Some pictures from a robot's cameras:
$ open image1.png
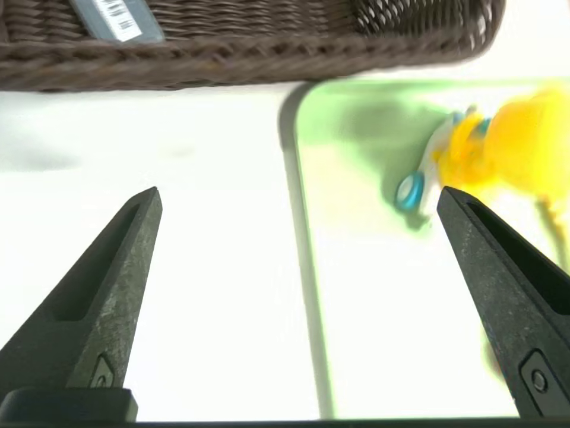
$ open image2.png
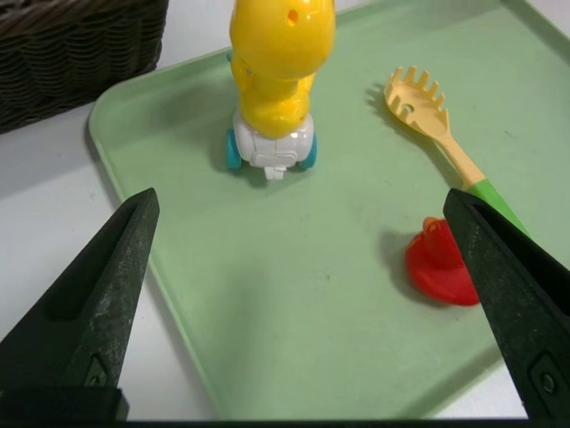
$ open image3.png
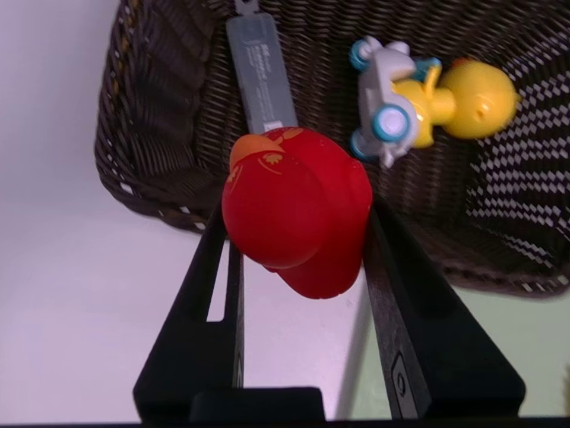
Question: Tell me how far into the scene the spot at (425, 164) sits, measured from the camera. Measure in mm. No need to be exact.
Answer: approximately 324 mm

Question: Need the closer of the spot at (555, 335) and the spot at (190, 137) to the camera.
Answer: the spot at (190, 137)

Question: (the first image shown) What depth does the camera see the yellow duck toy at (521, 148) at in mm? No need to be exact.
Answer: approximately 188 mm

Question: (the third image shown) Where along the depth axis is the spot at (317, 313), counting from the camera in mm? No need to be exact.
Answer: approximately 312 mm

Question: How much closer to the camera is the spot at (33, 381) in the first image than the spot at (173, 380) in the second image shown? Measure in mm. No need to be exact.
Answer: 138 mm

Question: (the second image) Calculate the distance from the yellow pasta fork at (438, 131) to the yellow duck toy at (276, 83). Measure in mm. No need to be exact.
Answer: approximately 133 mm

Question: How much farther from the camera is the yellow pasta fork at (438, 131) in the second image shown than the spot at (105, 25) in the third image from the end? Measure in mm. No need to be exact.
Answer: 58 mm

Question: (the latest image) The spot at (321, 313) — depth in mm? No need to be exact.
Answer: approximately 313 mm

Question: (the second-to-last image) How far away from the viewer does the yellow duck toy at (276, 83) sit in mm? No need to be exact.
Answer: approximately 204 mm

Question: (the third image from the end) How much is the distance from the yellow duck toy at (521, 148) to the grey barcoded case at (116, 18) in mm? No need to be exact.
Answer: approximately 230 mm

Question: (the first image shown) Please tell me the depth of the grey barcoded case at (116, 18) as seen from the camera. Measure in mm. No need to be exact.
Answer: approximately 218 mm

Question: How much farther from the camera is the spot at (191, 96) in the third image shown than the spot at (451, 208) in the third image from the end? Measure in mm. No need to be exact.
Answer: 162 mm

